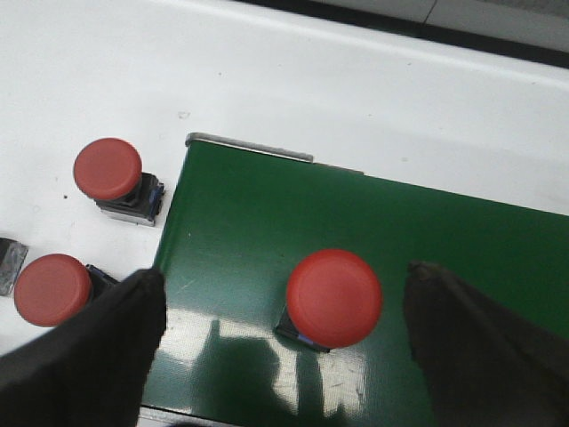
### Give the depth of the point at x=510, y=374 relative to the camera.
0.070 m

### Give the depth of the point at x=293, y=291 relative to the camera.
0.176 m

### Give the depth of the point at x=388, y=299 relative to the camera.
0.247 m

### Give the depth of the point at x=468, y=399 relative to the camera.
0.086 m

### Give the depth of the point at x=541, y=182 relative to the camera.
0.350 m

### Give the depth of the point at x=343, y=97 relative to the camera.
0.363 m

